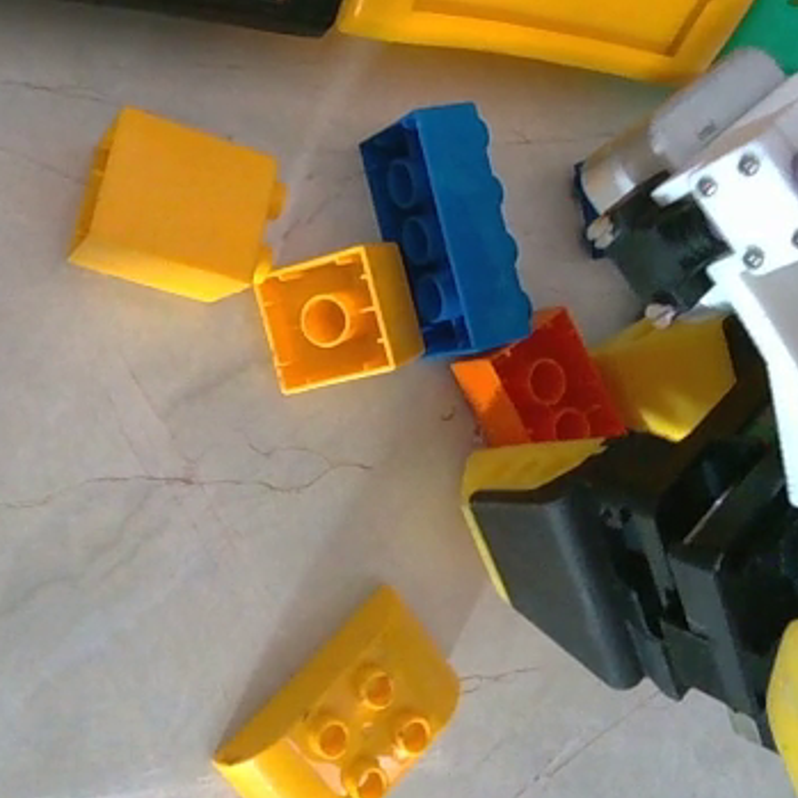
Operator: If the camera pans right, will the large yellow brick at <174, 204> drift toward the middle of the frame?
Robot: no
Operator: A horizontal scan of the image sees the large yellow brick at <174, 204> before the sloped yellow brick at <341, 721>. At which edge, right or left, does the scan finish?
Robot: right
